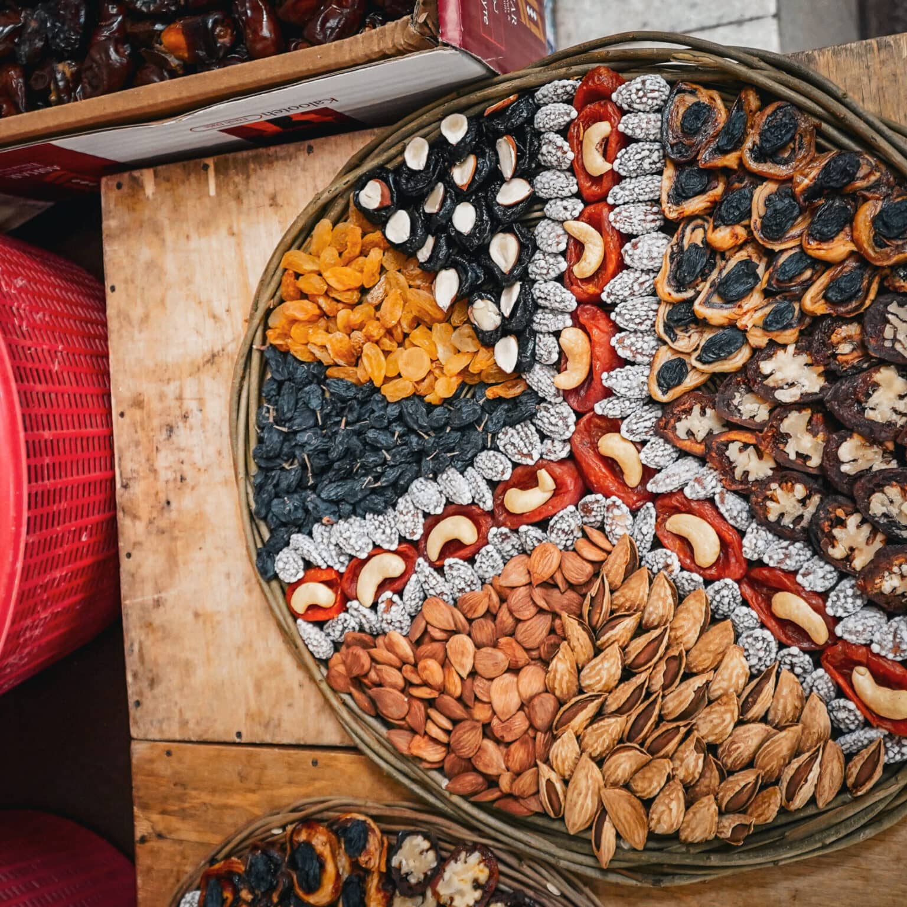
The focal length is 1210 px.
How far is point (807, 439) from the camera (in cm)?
50.0
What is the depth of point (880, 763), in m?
0.497
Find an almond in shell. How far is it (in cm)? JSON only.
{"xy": [582, 795], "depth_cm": 52.6}
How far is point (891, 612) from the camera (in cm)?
50.0
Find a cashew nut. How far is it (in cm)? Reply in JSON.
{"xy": [800, 615], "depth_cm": 50.5}
